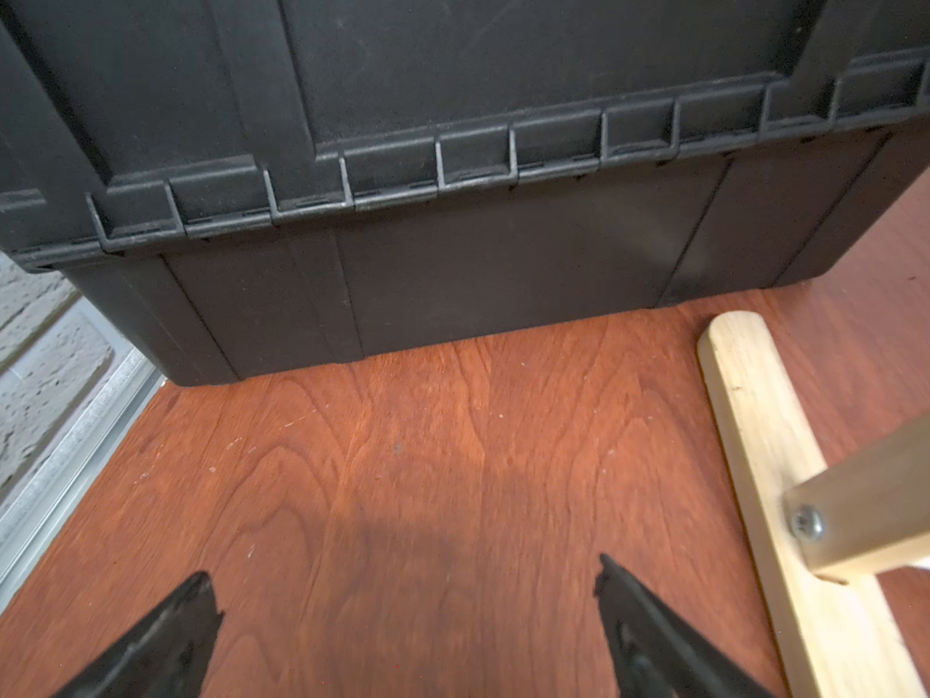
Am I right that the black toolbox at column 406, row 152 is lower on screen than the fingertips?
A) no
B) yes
A

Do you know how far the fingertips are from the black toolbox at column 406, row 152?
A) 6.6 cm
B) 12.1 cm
B

